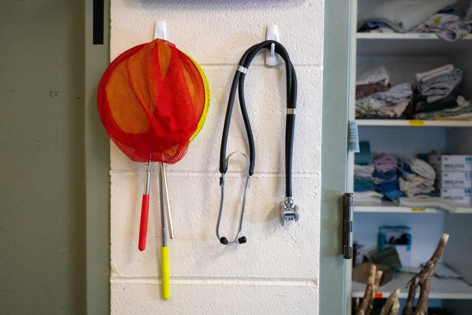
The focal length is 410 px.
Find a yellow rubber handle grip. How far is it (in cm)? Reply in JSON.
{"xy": [165, 272], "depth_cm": 77.4}
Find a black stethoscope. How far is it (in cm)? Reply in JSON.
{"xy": [290, 130], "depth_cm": 75.7}
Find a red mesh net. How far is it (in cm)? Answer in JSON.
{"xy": [151, 102], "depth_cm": 71.8}
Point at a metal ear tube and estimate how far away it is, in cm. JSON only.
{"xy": [221, 203], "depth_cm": 74.9}
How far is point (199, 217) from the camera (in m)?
0.790
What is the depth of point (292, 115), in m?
0.756
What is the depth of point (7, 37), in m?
0.827
